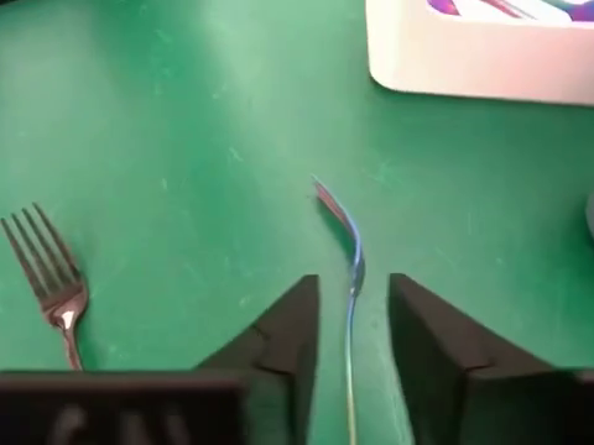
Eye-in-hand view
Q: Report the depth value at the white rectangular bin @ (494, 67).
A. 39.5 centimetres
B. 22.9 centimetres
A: B. 22.9 centimetres
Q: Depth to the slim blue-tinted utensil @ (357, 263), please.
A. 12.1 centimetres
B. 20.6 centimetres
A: B. 20.6 centimetres
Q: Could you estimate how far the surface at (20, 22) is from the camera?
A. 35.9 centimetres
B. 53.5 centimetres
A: A. 35.9 centimetres
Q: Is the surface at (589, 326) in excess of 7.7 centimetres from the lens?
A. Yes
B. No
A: A. Yes
